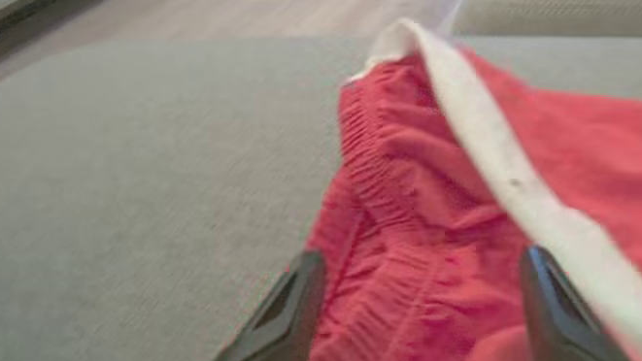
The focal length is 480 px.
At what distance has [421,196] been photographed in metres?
0.17

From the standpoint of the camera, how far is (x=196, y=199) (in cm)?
25.5

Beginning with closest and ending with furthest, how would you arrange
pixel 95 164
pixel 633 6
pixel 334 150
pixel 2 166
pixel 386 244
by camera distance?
1. pixel 386 244
2. pixel 334 150
3. pixel 95 164
4. pixel 2 166
5. pixel 633 6

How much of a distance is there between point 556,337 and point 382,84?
14.1 cm

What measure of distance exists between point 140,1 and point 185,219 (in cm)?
198.4

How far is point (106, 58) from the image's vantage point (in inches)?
18.98

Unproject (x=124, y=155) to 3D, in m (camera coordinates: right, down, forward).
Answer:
(-0.114, -0.013, 0.313)

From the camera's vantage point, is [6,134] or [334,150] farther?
[6,134]

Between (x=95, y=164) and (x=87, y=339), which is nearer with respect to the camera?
(x=87, y=339)

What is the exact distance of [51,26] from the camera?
2.05 meters

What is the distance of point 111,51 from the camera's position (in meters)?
0.49

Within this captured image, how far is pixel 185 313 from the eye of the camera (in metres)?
0.20

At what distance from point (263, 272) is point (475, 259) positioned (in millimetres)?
89

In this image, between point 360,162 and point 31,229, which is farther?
point 31,229

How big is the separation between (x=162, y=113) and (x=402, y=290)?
0.24m

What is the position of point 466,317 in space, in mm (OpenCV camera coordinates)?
(44, 42, 140)

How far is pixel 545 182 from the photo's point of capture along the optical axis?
15.7 cm

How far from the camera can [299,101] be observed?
308mm

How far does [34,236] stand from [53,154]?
0.09 m

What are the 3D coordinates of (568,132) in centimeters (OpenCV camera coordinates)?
(9.2, -1.9, 16.8)

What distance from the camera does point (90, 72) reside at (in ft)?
1.51

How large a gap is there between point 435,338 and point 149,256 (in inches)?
5.72

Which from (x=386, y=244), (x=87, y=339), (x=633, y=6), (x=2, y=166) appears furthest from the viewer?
(x=633, y=6)
